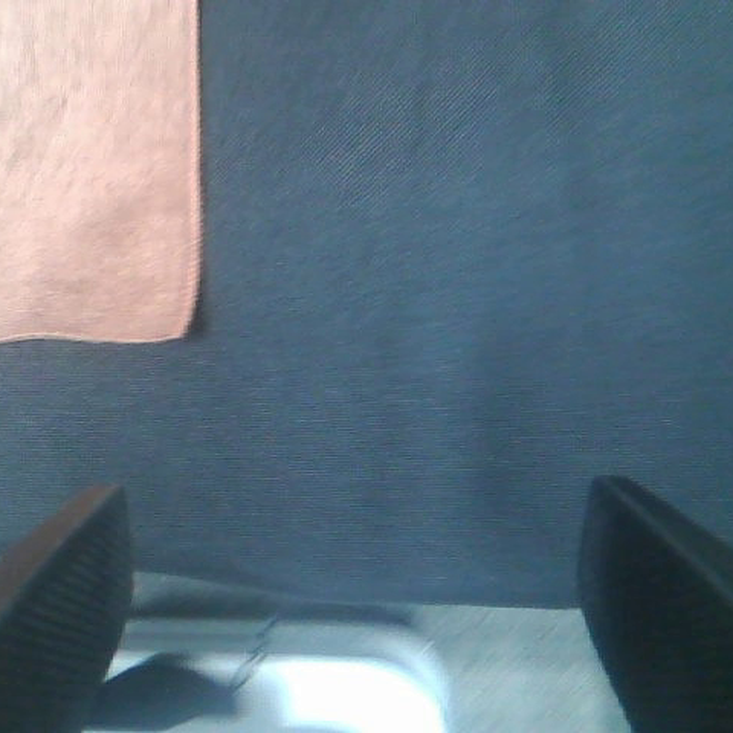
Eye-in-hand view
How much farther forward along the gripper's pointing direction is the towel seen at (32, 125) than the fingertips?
26.5 cm
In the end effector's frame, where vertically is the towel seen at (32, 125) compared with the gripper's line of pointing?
Up by 3.8 cm
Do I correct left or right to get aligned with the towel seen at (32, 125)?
Left
